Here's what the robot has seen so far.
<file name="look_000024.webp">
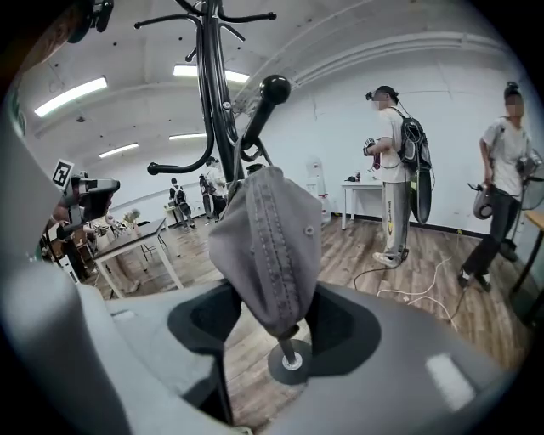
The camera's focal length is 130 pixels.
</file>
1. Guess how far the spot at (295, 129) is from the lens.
Judging by eye, the spot at (295, 129) is 274 centimetres from the camera.
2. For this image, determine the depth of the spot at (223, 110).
The spot at (223, 110) has a depth from the camera of 14 centimetres.
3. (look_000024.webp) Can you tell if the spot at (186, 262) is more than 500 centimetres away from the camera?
Nope.
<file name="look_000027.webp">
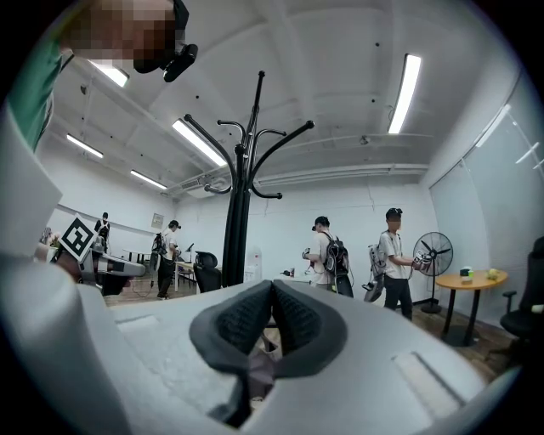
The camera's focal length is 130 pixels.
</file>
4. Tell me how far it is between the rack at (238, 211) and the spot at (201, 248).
The distance of the rack at (238, 211) from the spot at (201, 248) is about 425 centimetres.
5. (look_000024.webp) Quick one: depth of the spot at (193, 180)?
The camera sees the spot at (193, 180) at a depth of 462 centimetres.
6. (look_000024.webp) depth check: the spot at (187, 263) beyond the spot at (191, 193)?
Nope.
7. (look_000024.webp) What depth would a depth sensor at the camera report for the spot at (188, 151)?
The camera is separated from the spot at (188, 151) by 420 centimetres.
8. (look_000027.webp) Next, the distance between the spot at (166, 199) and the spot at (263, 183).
distance from the spot at (166, 199) to the spot at (263, 183) is roughly 472 centimetres
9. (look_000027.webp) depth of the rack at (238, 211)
Along the camera's viewing axis, the rack at (238, 211) is 31 centimetres out.
